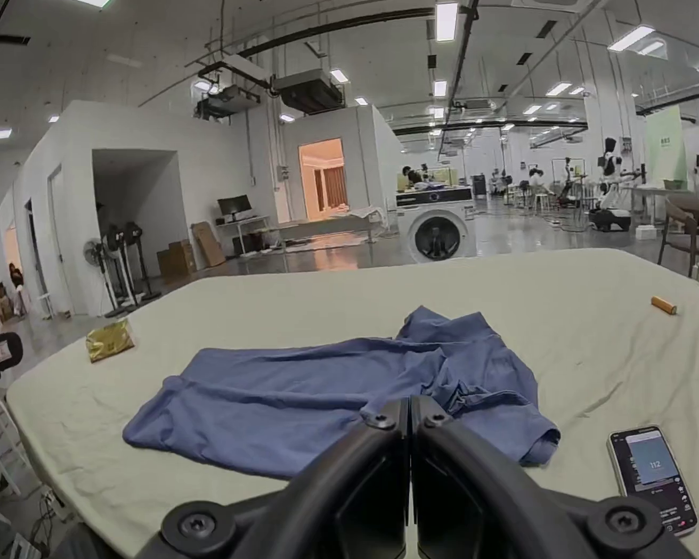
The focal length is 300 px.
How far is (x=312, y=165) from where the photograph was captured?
7497 millimetres

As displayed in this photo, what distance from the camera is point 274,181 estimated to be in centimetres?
680.7

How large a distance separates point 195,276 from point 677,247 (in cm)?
631.4

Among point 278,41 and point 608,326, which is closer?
point 608,326

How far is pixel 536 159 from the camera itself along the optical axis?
670.8 centimetres

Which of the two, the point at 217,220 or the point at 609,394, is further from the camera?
the point at 217,220

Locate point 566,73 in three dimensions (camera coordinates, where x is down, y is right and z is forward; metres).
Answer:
(-5.878, 5.717, 5.563)

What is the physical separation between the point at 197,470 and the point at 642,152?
8316mm

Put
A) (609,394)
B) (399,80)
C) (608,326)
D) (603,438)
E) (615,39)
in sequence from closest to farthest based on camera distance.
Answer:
(603,438) → (609,394) → (608,326) → (615,39) → (399,80)

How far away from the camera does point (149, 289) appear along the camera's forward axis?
4.06m

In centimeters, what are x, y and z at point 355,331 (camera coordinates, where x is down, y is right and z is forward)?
(11.6, 1.2, 67.4)

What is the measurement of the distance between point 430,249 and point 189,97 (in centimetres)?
780.4

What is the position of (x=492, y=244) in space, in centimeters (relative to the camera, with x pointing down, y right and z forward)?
(-50.4, 200.6, 393.3)

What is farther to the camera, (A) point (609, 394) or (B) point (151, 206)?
(B) point (151, 206)

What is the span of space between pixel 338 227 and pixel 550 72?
8.75 metres

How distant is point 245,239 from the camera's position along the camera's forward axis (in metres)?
6.31

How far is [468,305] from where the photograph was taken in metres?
0.69

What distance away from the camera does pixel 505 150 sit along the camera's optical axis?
6.95 meters

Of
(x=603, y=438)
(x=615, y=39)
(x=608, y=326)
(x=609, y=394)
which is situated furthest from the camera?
(x=615, y=39)

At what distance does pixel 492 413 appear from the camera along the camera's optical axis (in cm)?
33.1

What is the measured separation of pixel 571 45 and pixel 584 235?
5.68 m

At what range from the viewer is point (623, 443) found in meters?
0.20

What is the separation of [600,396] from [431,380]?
243mm
